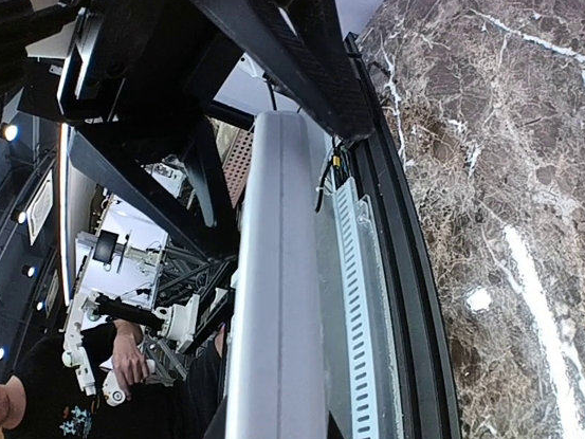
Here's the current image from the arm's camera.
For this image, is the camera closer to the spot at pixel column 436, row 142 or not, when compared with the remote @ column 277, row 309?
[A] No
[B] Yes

A

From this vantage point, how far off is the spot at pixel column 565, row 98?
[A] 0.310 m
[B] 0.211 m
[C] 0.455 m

B

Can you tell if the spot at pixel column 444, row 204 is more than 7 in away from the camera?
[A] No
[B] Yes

B

